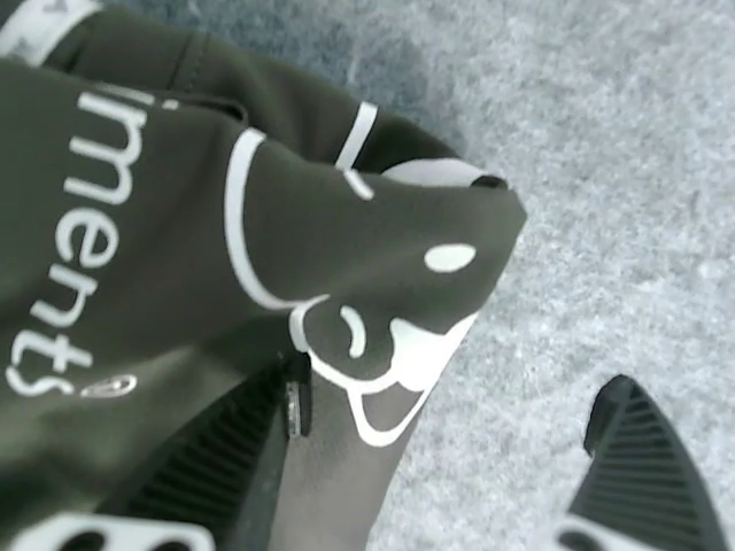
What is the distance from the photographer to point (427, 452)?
0.177 meters

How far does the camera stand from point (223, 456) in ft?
0.302

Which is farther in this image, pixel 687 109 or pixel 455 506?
pixel 455 506

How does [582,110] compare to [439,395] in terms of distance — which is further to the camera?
[439,395]

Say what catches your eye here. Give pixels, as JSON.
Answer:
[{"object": "dark shirt", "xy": [173, 230]}]

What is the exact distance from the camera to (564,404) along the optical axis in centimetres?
17.4

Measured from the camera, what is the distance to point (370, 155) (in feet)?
0.437

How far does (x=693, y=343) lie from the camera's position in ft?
0.557

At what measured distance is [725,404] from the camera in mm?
175

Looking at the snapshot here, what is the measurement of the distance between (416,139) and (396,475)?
0.371ft

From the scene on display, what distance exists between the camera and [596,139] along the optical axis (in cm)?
15.3

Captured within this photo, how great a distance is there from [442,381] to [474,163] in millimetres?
70

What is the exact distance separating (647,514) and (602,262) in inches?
3.88

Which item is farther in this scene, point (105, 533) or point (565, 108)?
point (565, 108)

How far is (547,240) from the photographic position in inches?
6.30

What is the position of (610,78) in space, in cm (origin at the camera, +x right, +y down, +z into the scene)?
(7.2, -5.4, 14.9)

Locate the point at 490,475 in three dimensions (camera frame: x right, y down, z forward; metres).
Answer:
(0.045, 0.071, 0.179)

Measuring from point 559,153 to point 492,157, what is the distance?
2.0cm
